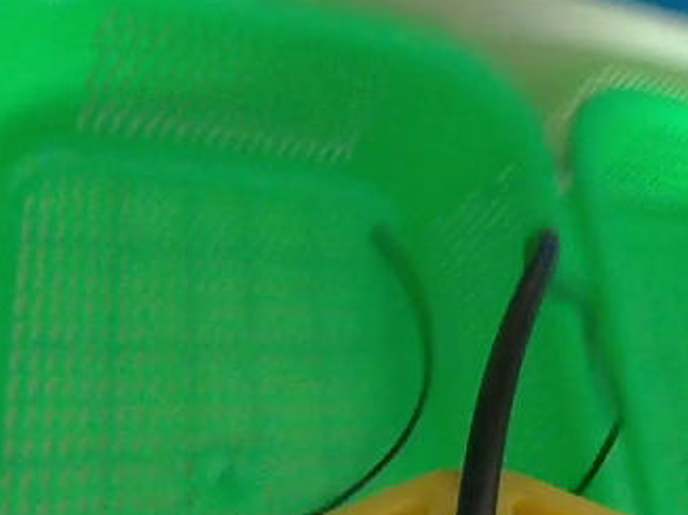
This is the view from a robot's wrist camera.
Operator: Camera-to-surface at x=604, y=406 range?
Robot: ~13.1 inches.
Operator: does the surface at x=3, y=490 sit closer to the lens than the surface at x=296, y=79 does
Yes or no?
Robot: Yes.
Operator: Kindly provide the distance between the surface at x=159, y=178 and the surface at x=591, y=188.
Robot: ~8.1 inches.
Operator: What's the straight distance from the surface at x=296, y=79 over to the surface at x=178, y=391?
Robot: ~5.8 inches.
